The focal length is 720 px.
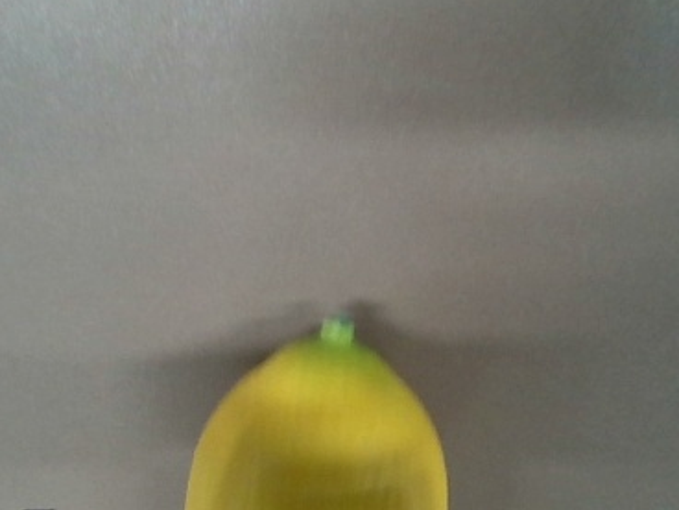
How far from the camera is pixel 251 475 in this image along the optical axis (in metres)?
0.15

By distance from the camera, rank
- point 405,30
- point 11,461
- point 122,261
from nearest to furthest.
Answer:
point 405,30 → point 122,261 → point 11,461

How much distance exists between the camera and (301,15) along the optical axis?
0.16m

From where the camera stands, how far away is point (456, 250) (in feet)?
0.58

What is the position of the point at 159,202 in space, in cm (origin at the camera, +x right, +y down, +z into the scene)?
(-4.5, -1.3, 17.7)

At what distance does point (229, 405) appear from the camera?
6.67 inches

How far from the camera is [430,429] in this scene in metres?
0.17

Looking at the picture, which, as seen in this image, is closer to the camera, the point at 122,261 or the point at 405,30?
the point at 405,30

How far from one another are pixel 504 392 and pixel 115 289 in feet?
0.34

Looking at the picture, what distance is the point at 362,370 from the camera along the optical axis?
17.0 centimetres

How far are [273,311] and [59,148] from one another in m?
0.07

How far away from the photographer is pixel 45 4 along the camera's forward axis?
0.16 metres

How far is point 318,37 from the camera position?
0.535ft

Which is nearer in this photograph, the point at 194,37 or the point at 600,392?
the point at 194,37

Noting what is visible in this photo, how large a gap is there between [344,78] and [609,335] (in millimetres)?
91

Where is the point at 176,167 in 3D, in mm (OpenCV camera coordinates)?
(-40, -21, 174)

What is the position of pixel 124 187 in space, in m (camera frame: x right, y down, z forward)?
(-0.053, -0.017, 0.176)

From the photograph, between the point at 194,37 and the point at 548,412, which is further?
the point at 548,412

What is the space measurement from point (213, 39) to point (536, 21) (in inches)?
2.84

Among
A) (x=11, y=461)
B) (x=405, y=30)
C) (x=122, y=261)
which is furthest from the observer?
(x=11, y=461)

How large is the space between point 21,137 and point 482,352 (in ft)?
0.42

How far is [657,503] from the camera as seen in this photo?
0.19 meters

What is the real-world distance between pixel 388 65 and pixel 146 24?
56mm
